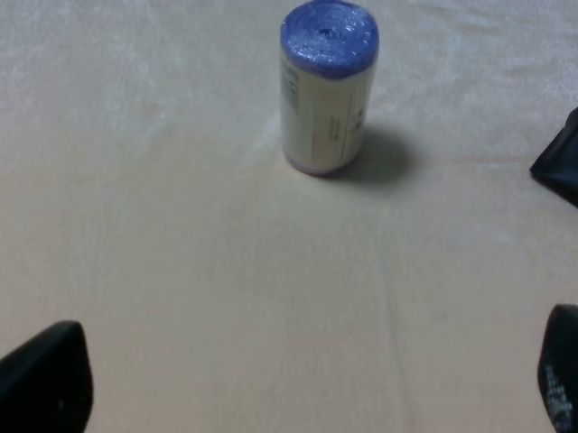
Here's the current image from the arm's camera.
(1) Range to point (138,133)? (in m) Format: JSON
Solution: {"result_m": 0.404}
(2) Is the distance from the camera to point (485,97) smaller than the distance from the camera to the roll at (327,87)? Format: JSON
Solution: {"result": false}
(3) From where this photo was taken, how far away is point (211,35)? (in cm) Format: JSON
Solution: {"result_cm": 47.2}
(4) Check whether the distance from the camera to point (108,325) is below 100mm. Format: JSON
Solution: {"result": false}
